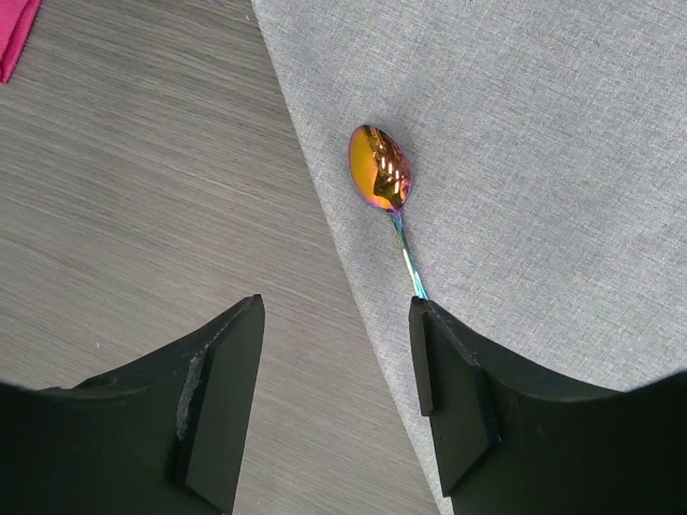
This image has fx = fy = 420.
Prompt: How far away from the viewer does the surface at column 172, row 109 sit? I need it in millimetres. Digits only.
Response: 279

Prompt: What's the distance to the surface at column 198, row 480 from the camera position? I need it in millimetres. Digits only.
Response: 85

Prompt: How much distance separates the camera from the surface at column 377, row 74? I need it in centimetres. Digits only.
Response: 24.4

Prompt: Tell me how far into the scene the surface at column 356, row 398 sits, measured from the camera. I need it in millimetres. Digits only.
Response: 291

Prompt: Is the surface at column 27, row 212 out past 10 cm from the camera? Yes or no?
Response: Yes

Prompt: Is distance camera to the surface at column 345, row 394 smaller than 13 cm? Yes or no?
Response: No

